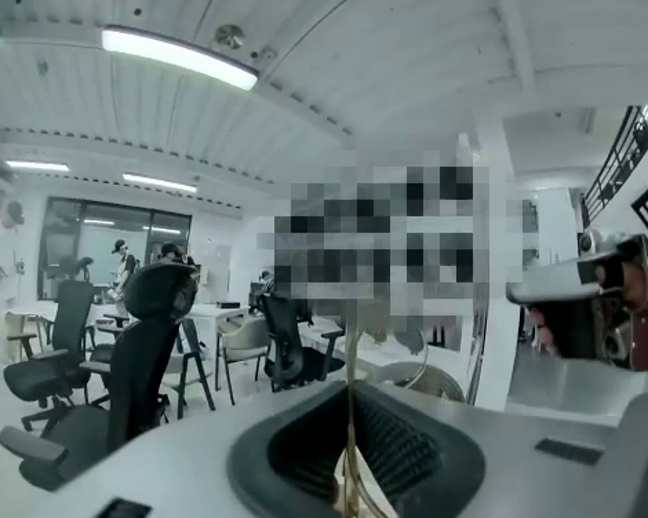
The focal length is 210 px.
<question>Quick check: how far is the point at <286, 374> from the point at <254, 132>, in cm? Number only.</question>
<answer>271.5</answer>
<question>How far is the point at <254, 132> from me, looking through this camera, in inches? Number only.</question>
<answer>95.2</answer>
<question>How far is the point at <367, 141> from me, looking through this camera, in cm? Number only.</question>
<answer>229.6</answer>
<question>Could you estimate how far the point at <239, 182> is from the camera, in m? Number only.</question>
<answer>3.458</answer>
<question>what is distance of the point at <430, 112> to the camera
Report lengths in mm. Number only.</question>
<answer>1776</answer>
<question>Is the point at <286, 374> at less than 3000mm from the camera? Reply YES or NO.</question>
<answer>YES.</answer>
